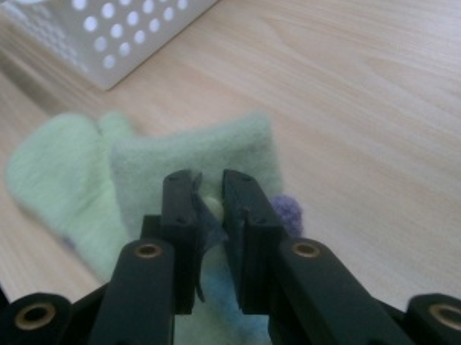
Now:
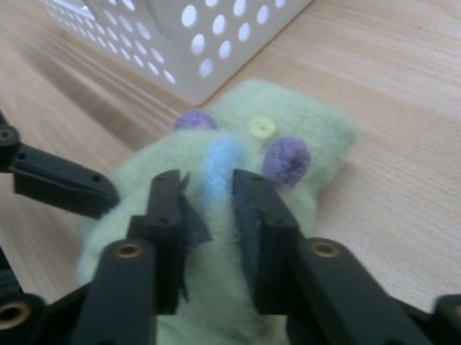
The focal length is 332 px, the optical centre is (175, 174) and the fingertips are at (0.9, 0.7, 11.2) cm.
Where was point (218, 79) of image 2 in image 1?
[121, 71]
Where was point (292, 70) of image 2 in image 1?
[176, 67]
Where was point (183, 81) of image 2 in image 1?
[93, 71]
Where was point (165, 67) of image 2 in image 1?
[79, 60]
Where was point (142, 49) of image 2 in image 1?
[62, 45]
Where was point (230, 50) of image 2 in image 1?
[129, 50]
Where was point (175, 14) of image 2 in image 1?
[79, 22]
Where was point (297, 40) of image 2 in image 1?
[183, 45]
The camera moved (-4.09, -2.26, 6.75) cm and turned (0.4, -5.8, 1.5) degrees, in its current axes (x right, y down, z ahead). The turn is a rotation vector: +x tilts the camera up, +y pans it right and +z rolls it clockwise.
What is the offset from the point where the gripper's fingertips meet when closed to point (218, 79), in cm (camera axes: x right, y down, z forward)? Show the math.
Match in image 1: (121, 71)
Lens distortion: small
With the camera's turn undone = (121, 71) rotated by (-0.4, 5.8, -1.5) degrees = (153, 76)
Shift in x = 153 - 218 = -65 px
Pixels from centre = 153 - 175 = -22 px
Depth = (focal length * move right - pixels from centre * move ahead) / shift = (332 * (-4.09) - (-22) * 6.75) / (-65) = (-1357.88 - (-148.5)) / (-65) = -1209.38 / (-65) = 18.6 cm
Right of the camera = (x - centre x) * depth / focal length = (218 - 175) * 18.6 / 332 = 2.4 cm
Down from the camera = (y - centre y) * depth / focal length = (79 - 174) * 18.6 / 332 = -5.3 cm
From the fingertips = (right, down, depth) - fingertips = (2.4, -5.3, 18.6) - (0.9, 0.7, 11.2) = (1.5, -6.0, 7.4) cm
If I closed now, would that point be between the fingertips? no
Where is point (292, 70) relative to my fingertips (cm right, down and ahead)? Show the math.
Match in image 1: (176, 67)
Lens distortion: small
With the camera's turn undone = (176, 67) rotated by (-0.4, 5.8, -1.5) degrees = (207, 69)
Shift in x = 207 - 292 = -85 px
Pixels from centre = 207 - 175 = 32 px
Depth = (focal length * move right - pixels from centre * move ahead) / shift = (332 * (-4.09) - 32 * 6.75) / (-85) = (-1357.88 - 216) / (-85) = -1573.88 / (-85) = 18.5 cm
Right of the camera = (x - centre x) * depth / focal length = (292 - 175) * 18.5 / 332 = 6.5 cm
Down from the camera = (y - centre y) * depth / focal length = (70 - 174) * 18.5 / 332 = -5.8 cm
From the fingertips = (right, down, depth) - fingertips = (6.5, -5.8, 18.5) - (0.9, 0.7, 11.2) = (5.6, -6.5, 7.3) cm
If I closed now, would that point be between the fingertips? no
